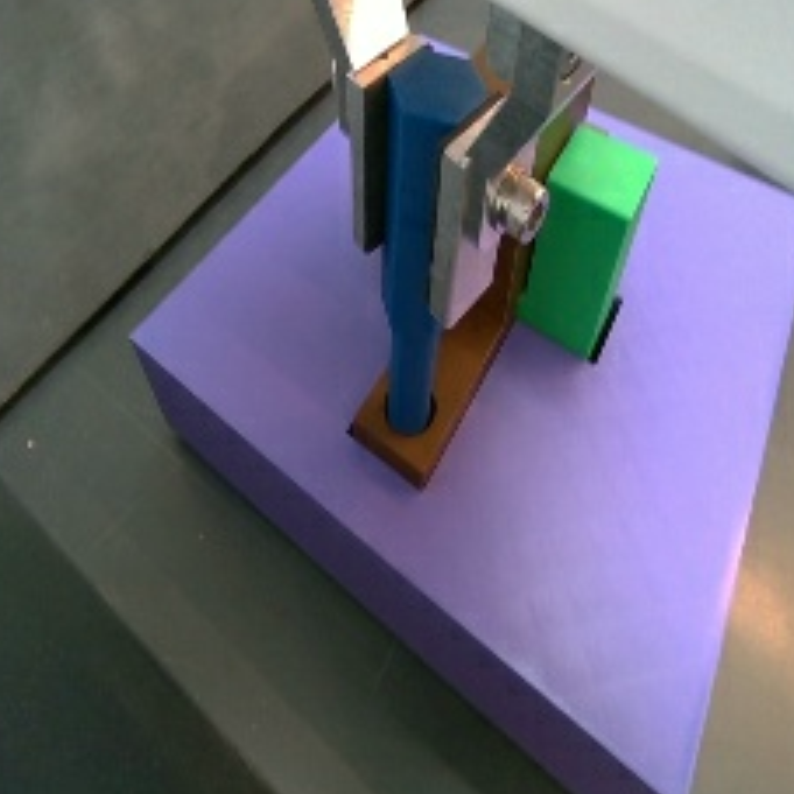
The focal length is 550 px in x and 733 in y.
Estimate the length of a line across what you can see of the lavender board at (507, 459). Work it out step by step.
True size ≈ 24.2 cm
Edges: (370, 610), (760, 184)
Size in the image = √((760 - 370)² + (610 - 184)²) = 578 px
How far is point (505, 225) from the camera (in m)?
0.120
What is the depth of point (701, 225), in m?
0.256
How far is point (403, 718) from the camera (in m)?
0.206
